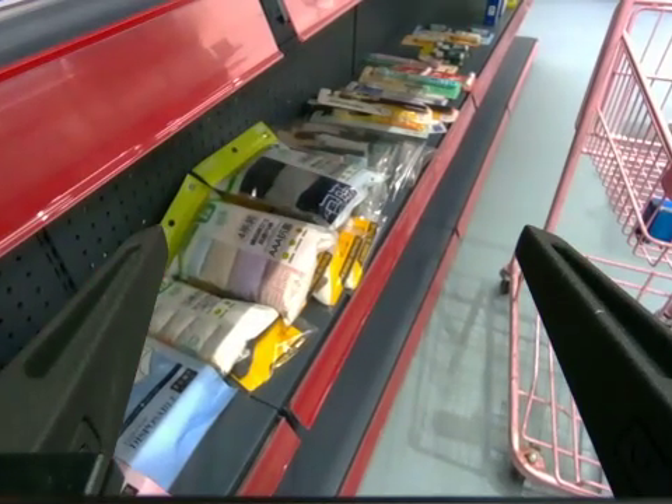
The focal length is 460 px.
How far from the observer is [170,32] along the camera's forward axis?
171 mm

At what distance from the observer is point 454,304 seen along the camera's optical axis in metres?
1.27

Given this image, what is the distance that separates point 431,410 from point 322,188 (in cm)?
66.0

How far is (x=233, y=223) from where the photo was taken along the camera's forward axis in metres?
0.61

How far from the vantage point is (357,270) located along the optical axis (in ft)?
2.06

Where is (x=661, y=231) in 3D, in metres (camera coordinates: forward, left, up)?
(0.555, -0.375, 0.023)

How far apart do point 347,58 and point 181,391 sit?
0.90m

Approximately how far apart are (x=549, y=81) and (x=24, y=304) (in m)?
2.39

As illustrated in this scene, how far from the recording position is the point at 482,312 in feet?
4.13

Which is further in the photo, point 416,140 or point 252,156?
point 416,140

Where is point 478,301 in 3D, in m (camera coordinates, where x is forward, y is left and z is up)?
(1.284, -0.386, -0.136)

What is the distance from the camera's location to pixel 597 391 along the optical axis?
9.7cm

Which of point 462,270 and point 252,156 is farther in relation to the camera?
point 462,270

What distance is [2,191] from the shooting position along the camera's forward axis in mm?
124

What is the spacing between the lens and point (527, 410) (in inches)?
40.81

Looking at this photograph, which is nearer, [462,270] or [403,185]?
[403,185]

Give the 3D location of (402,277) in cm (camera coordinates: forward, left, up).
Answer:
(115.4, -16.3, -6.5)

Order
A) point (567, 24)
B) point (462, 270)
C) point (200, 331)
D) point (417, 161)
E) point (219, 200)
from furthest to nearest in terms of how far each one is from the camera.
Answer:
point (567, 24)
point (462, 270)
point (417, 161)
point (219, 200)
point (200, 331)

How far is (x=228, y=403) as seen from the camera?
495mm

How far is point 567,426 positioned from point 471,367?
0.23m

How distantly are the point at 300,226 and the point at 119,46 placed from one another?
0.44 m

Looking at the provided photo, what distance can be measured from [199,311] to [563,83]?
229.9cm

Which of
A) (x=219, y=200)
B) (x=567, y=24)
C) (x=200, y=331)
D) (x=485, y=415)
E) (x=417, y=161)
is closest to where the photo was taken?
(x=200, y=331)
